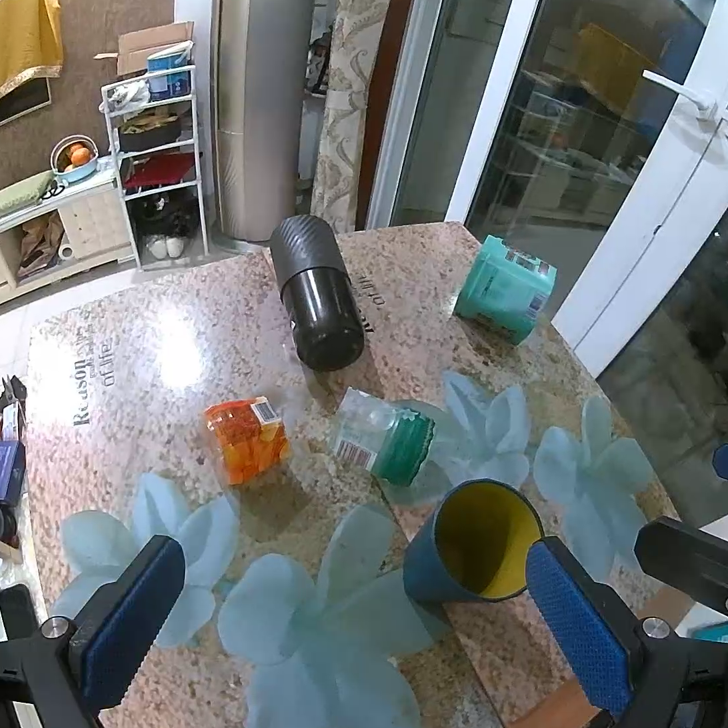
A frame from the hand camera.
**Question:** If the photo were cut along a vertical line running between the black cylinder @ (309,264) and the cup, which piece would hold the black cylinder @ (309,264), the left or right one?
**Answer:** left

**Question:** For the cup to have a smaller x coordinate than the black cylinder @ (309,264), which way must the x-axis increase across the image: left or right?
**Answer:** left

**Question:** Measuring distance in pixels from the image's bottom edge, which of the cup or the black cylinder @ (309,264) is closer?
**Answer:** the cup

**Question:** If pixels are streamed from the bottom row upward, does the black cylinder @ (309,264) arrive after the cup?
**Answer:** yes

